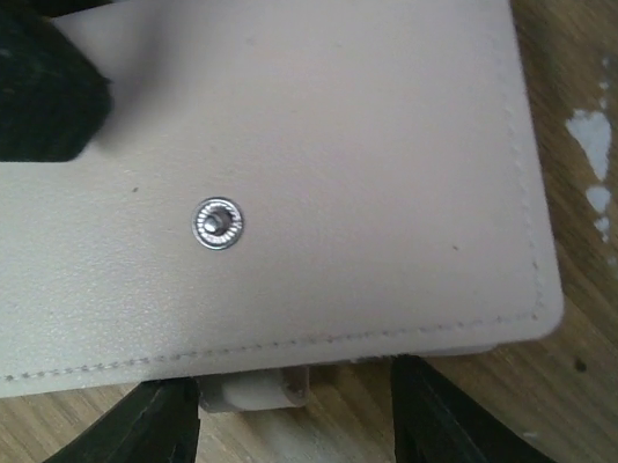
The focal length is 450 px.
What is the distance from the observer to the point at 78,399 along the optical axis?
0.11 m

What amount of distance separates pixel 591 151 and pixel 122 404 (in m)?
0.10

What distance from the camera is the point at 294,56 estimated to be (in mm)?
76

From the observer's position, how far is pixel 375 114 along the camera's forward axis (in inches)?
2.93

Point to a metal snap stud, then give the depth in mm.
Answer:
[218,223], 76 mm

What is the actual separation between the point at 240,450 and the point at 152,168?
0.07 metres

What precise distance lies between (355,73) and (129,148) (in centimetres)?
4.2

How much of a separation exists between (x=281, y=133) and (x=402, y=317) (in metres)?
0.04

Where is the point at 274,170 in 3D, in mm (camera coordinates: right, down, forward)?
(-6, -10, 76)

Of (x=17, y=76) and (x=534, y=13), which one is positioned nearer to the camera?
(x=17, y=76)

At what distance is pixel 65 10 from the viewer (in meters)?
0.10

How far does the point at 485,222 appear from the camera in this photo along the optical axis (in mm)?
72

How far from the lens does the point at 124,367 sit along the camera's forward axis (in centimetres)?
7.8

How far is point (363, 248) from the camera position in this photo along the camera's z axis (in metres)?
0.07

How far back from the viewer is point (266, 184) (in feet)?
0.25

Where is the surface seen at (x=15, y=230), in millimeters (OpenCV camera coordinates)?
(-54, 0, 81)
